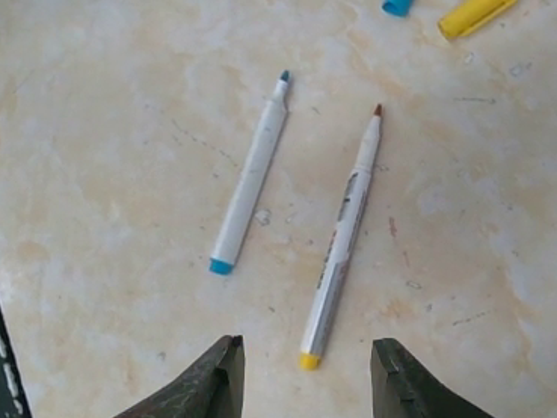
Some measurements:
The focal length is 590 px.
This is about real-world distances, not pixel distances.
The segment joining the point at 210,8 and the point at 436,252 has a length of 19 cm.
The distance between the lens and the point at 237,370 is 14 cm.
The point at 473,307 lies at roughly 27 cm from the camera.
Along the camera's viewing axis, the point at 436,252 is 28 cm out.
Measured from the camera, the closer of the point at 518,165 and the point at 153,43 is the point at 518,165.
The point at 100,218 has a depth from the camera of 34 cm.
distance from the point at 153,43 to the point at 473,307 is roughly 23 cm
